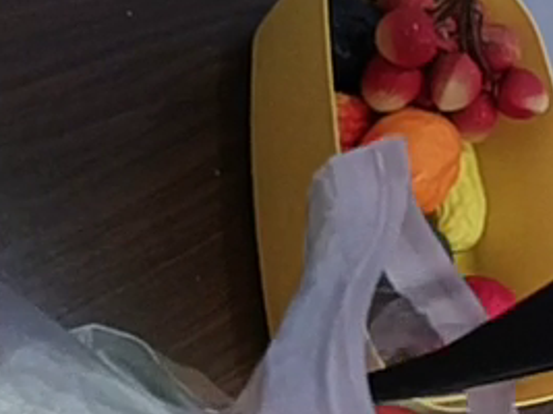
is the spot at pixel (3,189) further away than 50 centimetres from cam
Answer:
no
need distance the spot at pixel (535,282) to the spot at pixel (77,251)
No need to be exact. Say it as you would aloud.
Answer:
thirty-one centimetres
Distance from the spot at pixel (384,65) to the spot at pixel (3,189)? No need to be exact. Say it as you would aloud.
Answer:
twenty-five centimetres
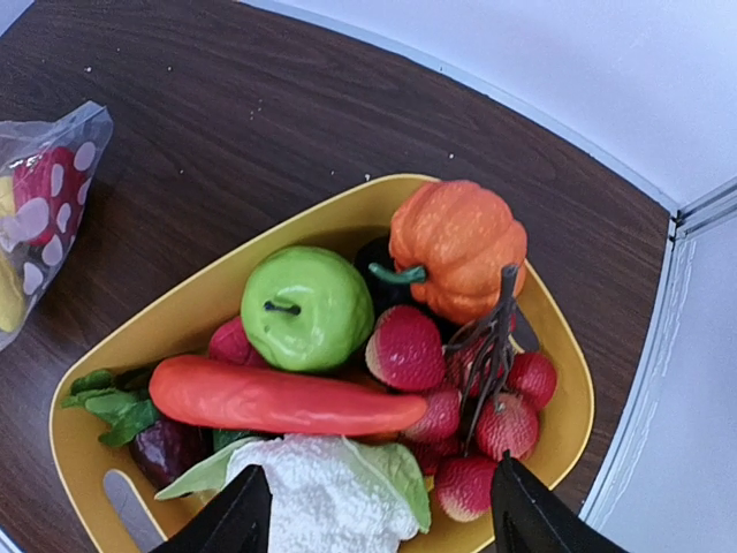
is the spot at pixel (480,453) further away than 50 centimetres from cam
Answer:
no
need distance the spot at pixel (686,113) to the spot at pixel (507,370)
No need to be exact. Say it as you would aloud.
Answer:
thirty-four centimetres
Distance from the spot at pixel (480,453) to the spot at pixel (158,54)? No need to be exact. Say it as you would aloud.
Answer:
fifty-three centimetres
